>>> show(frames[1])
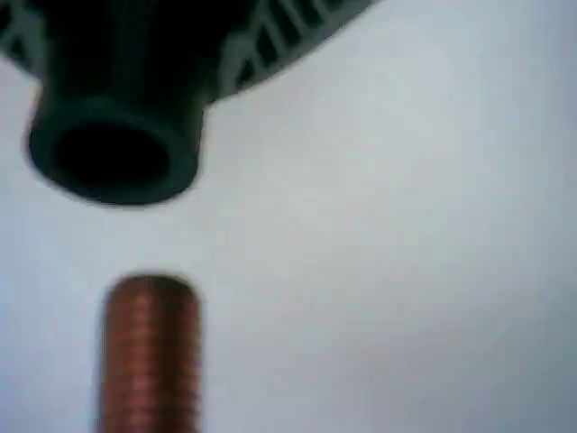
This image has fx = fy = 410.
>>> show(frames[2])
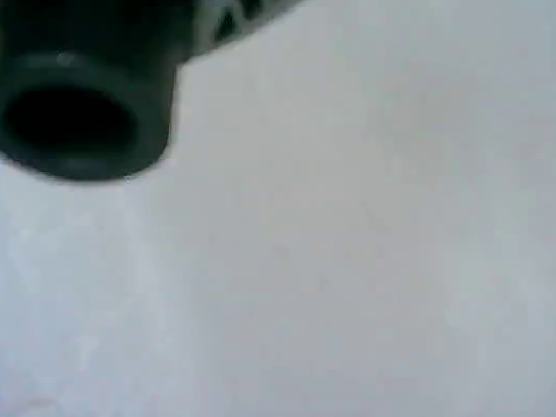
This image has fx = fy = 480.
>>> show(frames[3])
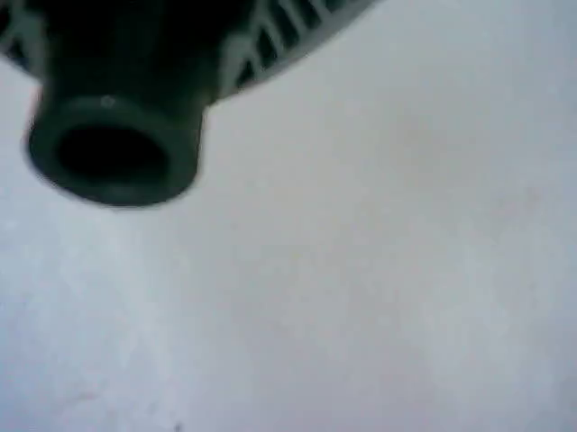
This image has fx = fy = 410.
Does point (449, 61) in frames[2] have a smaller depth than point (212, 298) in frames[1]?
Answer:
Yep.
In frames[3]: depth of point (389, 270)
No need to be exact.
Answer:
About 21 cm.
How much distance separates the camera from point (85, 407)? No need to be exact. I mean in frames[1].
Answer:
About 20 cm.
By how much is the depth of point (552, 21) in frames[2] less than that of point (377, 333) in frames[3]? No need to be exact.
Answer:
3 cm.
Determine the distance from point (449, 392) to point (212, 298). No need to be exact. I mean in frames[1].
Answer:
About 14 cm.
